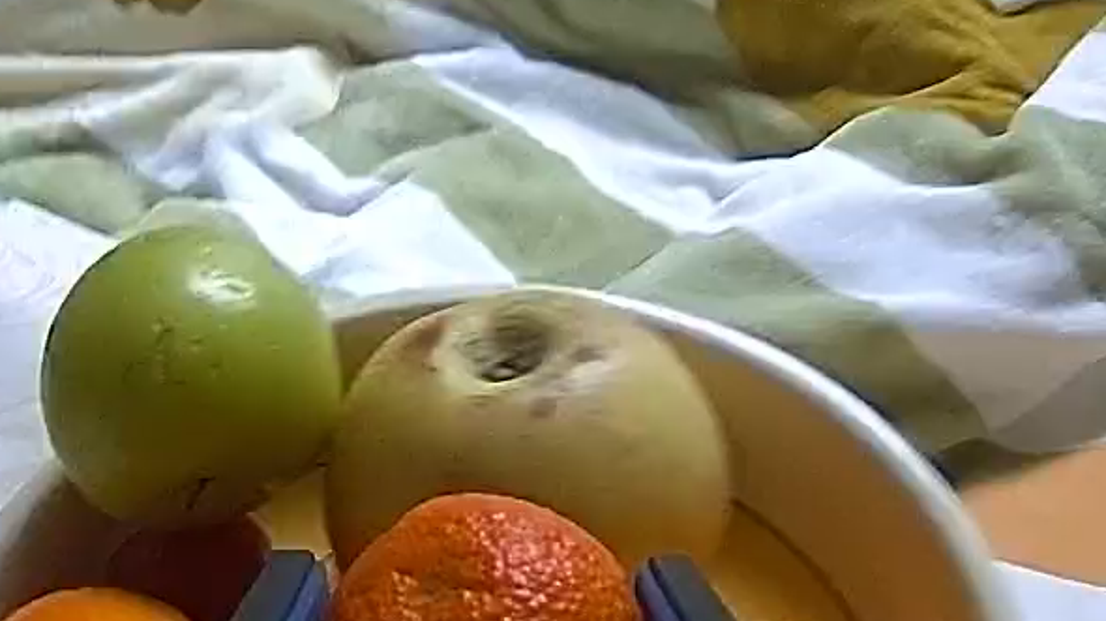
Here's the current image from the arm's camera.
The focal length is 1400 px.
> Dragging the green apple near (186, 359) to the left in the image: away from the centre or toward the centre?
away from the centre
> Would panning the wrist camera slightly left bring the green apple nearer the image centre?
yes
